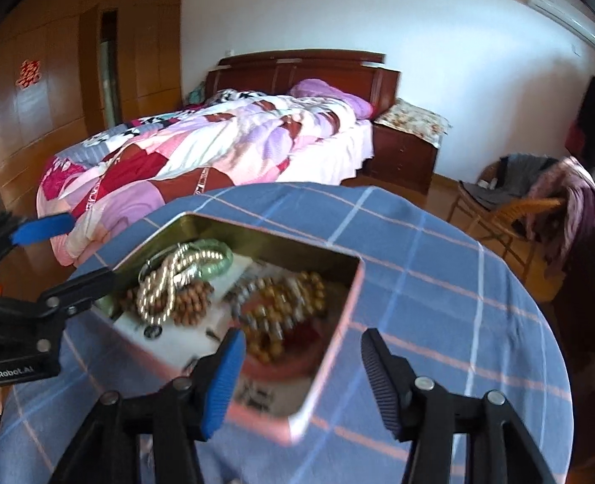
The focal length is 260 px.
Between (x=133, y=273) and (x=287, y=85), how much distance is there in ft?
7.665

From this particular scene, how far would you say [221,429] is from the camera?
13.1cm

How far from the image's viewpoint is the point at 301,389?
0.156m

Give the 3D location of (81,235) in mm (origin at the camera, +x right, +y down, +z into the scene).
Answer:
(-574, -36, 512)

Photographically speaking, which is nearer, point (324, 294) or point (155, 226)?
point (324, 294)

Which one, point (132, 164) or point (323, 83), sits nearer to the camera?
point (132, 164)

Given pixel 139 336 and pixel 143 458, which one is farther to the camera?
pixel 139 336

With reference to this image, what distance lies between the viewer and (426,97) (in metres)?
1.711

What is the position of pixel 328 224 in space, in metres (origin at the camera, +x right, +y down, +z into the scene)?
(0.038, -0.022, 0.318)

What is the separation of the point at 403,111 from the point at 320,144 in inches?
39.20

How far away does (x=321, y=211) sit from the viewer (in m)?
0.337

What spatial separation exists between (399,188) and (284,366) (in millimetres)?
1962

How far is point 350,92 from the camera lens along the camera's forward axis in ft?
5.957

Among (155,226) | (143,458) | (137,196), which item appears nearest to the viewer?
(143,458)

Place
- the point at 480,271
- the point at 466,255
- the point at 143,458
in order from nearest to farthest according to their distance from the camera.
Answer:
the point at 143,458
the point at 480,271
the point at 466,255

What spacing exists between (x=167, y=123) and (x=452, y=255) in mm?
1463

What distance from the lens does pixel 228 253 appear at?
9.85 inches

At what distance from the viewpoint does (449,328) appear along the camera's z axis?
7.67 inches

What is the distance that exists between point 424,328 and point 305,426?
0.131 meters

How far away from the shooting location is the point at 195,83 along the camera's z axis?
2680 millimetres

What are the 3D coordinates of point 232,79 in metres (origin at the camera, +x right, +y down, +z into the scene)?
(-0.671, -1.717, 2.265)

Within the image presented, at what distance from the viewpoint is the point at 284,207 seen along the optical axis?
34.2 cm

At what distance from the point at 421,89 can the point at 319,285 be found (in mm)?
2214
